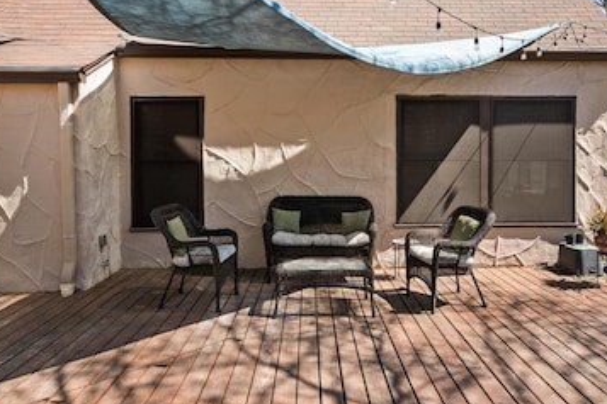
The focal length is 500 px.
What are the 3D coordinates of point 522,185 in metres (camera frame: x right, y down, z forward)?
(2.69, -0.21, 5.95)

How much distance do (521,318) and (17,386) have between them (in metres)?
3.74

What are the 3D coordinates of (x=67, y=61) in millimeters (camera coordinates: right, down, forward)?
(-2422, -1462, 5143)

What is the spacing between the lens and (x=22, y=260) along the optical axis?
206 inches

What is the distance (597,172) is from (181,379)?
5.25 m

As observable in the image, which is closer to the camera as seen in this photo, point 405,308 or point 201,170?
point 405,308

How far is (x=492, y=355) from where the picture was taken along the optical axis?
3532 mm

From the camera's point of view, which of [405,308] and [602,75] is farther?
[602,75]

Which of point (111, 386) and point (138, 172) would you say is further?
point (138, 172)

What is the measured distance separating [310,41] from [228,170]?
2.40m

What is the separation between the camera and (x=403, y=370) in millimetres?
3321

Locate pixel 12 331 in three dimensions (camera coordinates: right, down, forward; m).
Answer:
(-2.29, 1.01, 4.21)

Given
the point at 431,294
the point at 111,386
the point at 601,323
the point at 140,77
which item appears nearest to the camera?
the point at 111,386

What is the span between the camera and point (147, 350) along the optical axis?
148 inches

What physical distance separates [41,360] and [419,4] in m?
5.88

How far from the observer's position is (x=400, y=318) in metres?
4.31

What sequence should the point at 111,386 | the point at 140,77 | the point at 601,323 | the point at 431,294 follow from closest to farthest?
the point at 111,386
the point at 601,323
the point at 431,294
the point at 140,77

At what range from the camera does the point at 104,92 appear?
18.2 ft

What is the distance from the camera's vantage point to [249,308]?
4648 mm

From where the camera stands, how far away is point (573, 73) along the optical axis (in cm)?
572

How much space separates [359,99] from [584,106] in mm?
2732

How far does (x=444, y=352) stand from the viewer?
3.60 meters

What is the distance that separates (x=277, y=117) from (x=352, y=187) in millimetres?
1227
